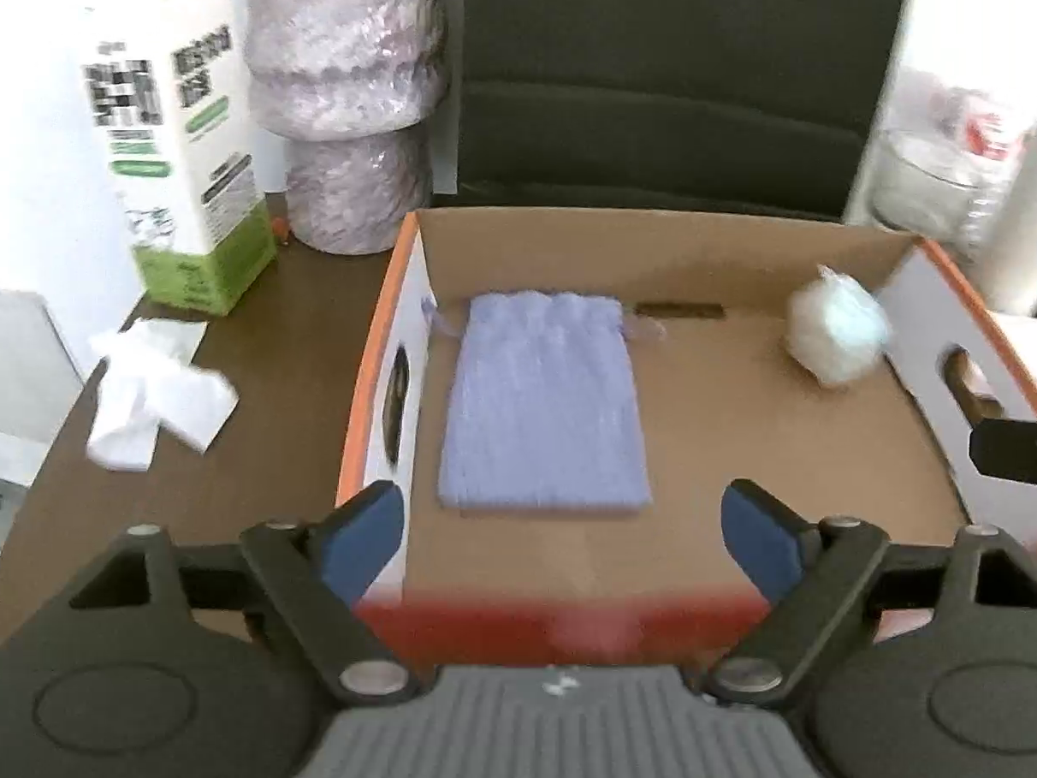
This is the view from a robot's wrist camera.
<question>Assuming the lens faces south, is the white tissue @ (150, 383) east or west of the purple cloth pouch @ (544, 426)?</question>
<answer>east</answer>
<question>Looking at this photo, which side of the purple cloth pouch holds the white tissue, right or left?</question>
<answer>left</answer>
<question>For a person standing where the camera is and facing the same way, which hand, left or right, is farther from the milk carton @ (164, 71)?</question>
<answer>right</answer>
